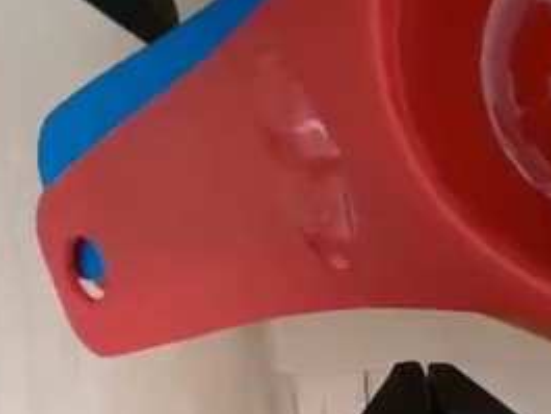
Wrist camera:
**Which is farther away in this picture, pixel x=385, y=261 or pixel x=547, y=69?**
That would be pixel x=547, y=69.

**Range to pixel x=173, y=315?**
98 mm.

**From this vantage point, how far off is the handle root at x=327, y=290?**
85 mm.

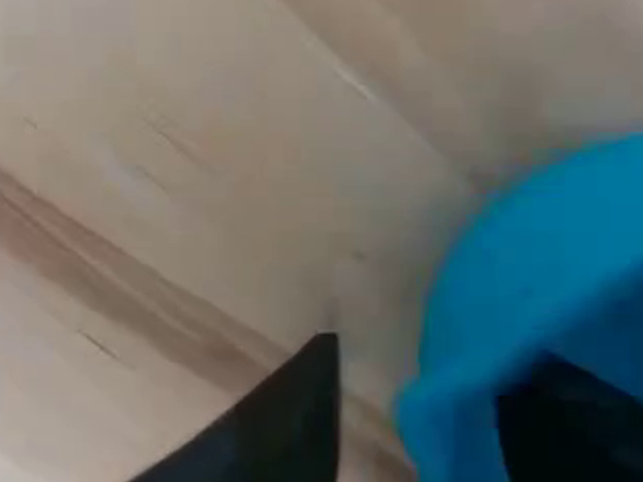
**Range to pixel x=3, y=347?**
112 mm.

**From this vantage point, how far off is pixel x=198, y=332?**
111 mm.

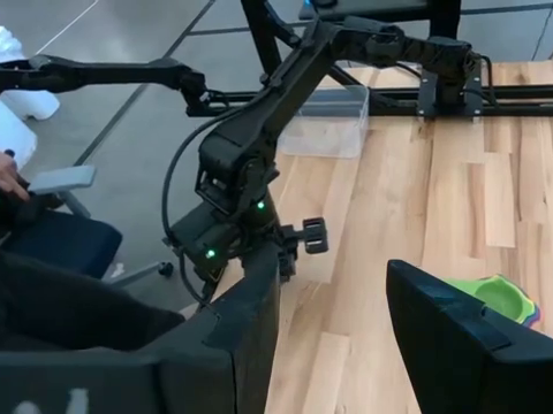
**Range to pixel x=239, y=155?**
404 mm.

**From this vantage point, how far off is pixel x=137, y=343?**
662 mm.

